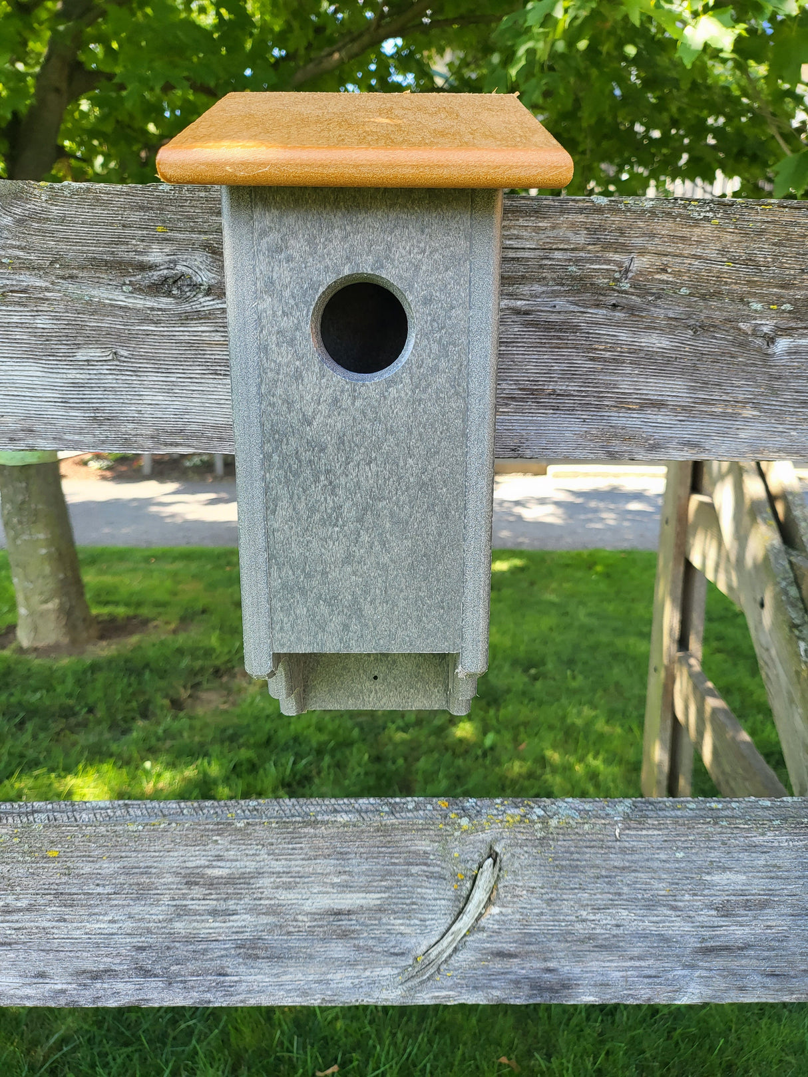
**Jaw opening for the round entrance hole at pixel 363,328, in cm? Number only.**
4.0

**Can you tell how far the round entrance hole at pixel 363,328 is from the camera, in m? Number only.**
0.467

